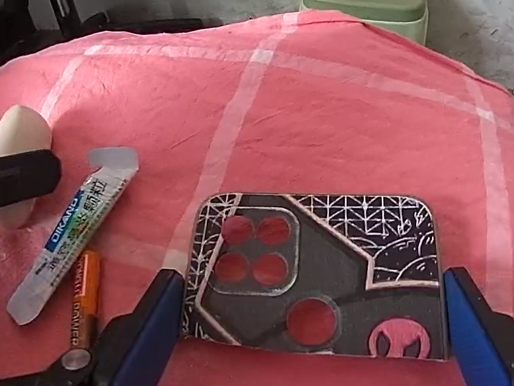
To place the toothpaste sachet at the black patterned phone case at pixel (315, 273), the robot would have to move it horizontally to the right in the image.
In order to be centred horizontally, the orange battery would have to be shifted to the right.
the on-screen vertical direction for getting the orange battery to the toothpaste sachet is up
